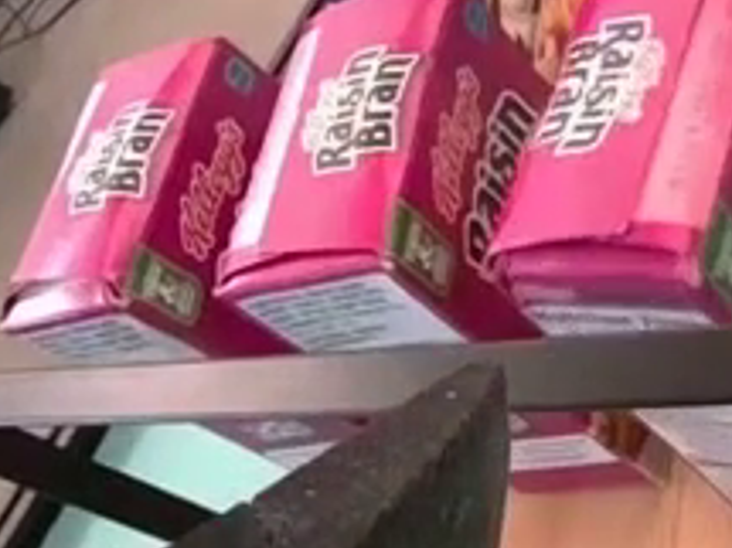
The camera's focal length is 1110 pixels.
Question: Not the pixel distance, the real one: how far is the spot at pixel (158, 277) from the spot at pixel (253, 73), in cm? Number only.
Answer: 6.0

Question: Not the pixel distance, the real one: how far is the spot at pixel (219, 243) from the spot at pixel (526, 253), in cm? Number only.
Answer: 10.6

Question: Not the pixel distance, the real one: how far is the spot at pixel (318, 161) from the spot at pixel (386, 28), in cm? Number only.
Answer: 3.3

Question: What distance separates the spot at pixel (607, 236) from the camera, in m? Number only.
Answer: 0.169

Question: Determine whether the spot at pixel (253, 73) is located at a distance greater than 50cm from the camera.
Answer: Nope

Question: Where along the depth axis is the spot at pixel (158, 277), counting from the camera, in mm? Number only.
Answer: 255

